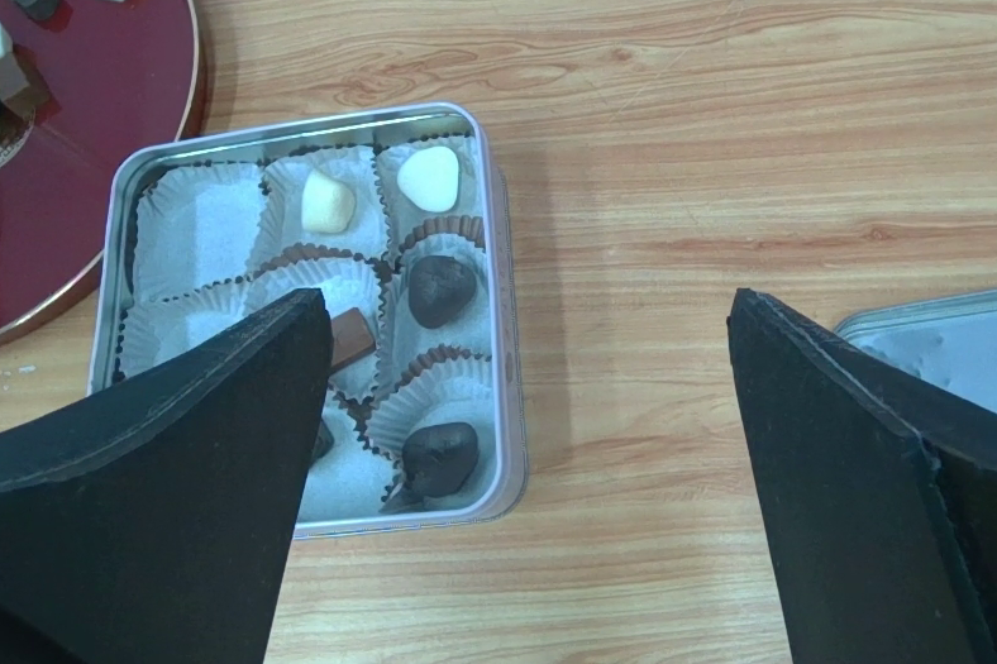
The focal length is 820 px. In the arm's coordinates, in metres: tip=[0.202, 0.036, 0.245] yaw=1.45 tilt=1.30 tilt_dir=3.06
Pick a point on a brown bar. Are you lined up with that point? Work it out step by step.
Brown bar: pixel (352, 334)
Where the gripper would land, going straight down: (602, 464)
Offset right in the image ≈ -0.112 m
Offset up in the image ≈ 0.056 m
Image right, in the arm's axes = (cos(yaw), sin(yaw)) = (cos(1.45), sin(1.45)) = (0.121, 0.993)
Image up, in the arm's axes = (-sin(yaw), cos(yaw)) = (-0.993, 0.121)
Move = offset right * image right + offset up * image up = -0.112 * (0.121, 0.993) + 0.056 * (-0.993, 0.121) = (-0.069, -0.104) m
New position = tip + move = (0.202, 0.036) + (-0.069, -0.104) = (0.133, -0.068) m
Length of the move = sqrt((-0.069)^2 + (-0.104)^2) = 0.125 m
Lined up (within 0.02 m)? 0.125 >= 0.02, so no
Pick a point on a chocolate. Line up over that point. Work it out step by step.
Chocolate: pixel (442, 286)
Where the gripper would land, going straight down: (602, 464)
Offset right in the image ≈ -0.070 m
Offset up in the image ≈ 0.077 m
Image right, in the arm's axes = (cos(yaw), sin(yaw)) = (cos(1.45), sin(1.45)) = (0.121, 0.993)
Image up, in the arm's axes = (-sin(yaw), cos(yaw)) = (-0.993, 0.121)
Move = offset right * image right + offset up * image up = -0.070 * (0.121, 0.993) + 0.077 * (-0.993, 0.121) = (-0.085, -0.060) m
New position = tip + move = (0.202, 0.036) + (-0.085, -0.060) = (0.117, -0.024) m
Length of the move = sqrt((-0.085)^2 + (-0.060)^2) = 0.104 m
Lined up to begin with (within 0.02 m)? 0.104 >= 0.02, so no
